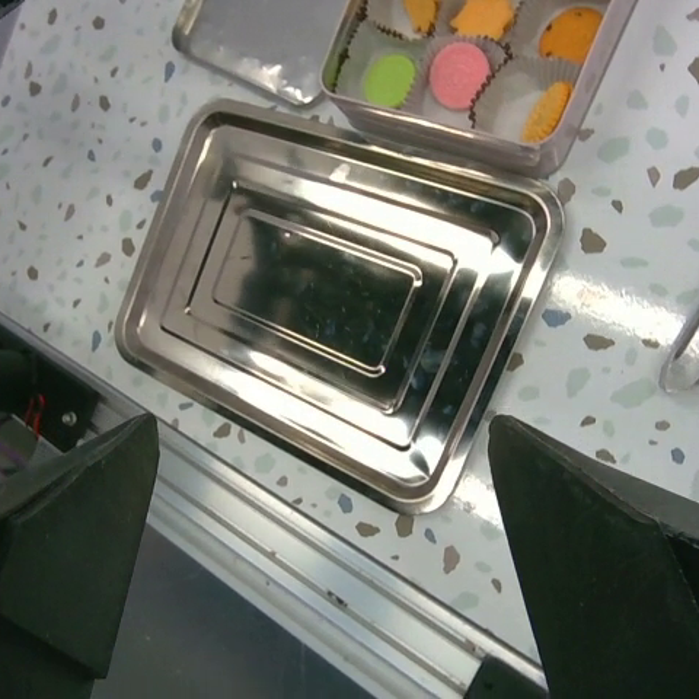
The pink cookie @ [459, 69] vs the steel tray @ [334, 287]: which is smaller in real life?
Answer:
The pink cookie.
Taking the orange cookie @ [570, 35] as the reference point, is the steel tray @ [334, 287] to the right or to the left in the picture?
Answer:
Left.
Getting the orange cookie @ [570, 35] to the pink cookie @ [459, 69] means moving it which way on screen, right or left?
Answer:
Left.
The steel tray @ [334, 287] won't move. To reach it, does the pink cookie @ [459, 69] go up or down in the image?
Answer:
Down.
